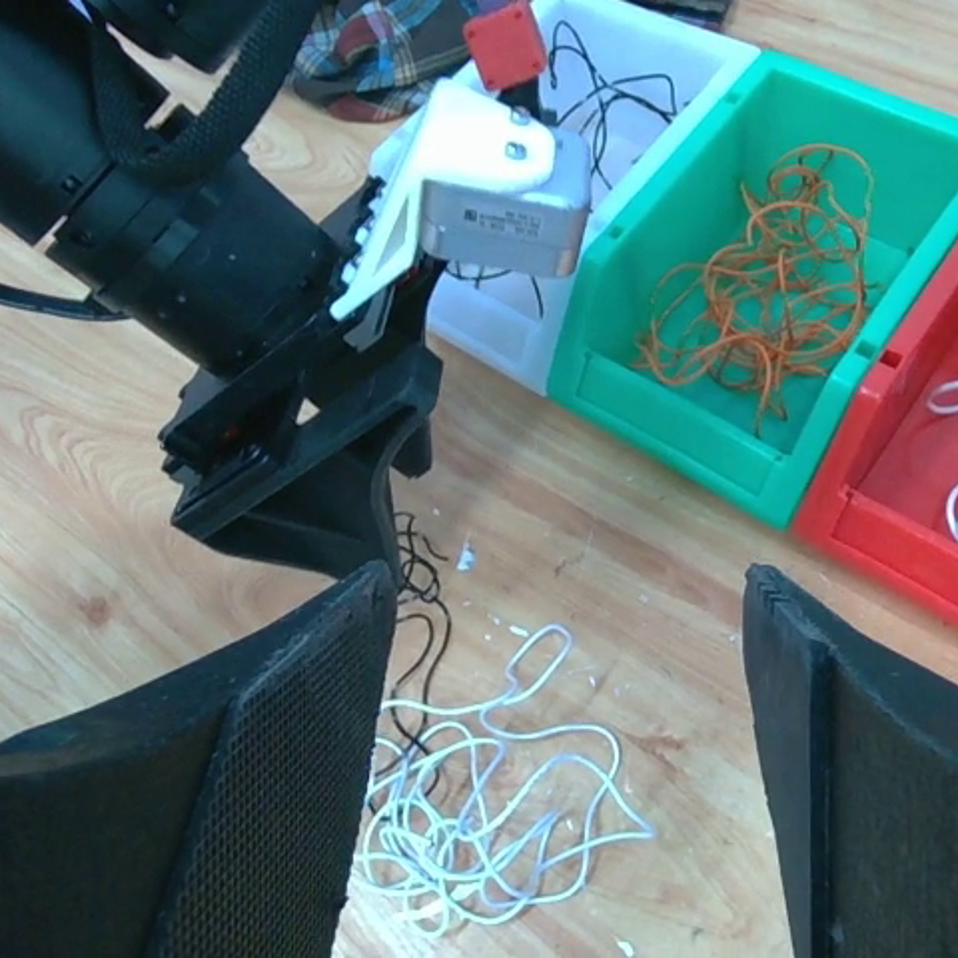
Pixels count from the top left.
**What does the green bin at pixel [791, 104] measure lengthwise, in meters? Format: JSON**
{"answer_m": 0.18}

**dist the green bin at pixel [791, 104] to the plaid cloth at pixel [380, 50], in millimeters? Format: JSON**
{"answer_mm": 272}

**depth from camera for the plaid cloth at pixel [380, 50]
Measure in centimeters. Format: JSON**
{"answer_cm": 52}

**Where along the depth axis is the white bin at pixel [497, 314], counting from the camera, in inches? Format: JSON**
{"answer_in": 15}

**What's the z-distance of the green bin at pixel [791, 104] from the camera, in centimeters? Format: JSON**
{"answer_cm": 39}

